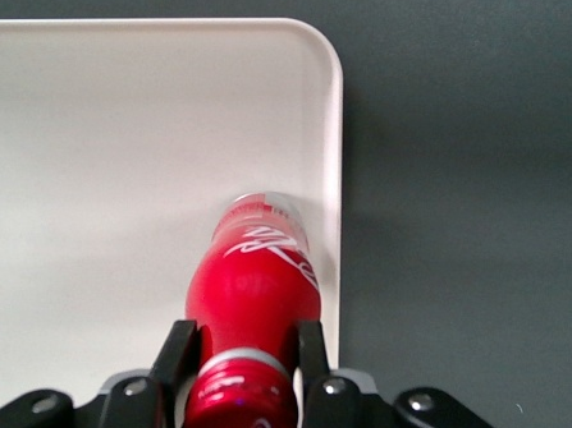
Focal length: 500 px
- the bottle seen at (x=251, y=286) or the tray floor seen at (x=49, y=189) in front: The bottle
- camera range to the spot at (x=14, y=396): 31.3 cm
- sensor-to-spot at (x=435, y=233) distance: 31.0 cm
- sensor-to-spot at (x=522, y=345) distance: 32.9 cm
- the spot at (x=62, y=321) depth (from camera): 30.5 cm
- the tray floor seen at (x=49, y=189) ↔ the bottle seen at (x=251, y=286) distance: 18.4 cm
